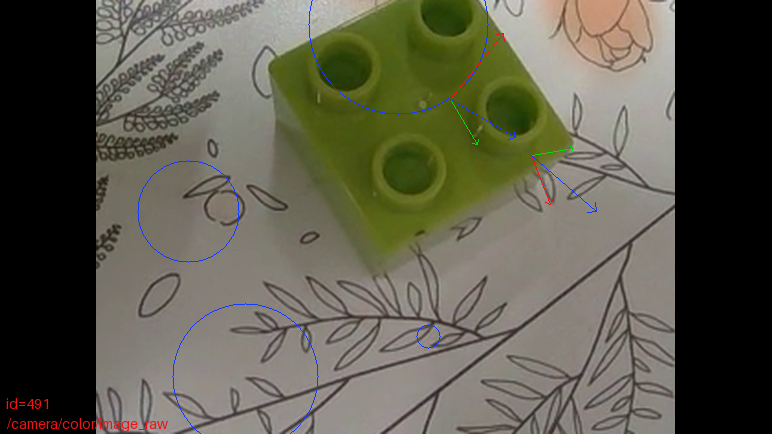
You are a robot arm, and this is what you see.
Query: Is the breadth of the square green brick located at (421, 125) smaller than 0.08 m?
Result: Yep.
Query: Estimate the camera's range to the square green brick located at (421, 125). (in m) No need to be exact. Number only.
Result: 0.10
